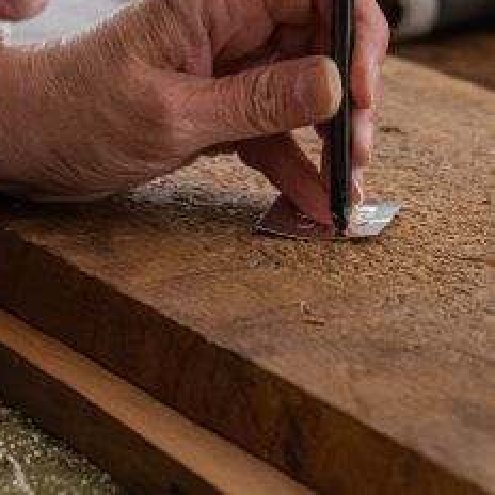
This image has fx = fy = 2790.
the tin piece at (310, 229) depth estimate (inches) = 39
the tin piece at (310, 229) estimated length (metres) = 0.05
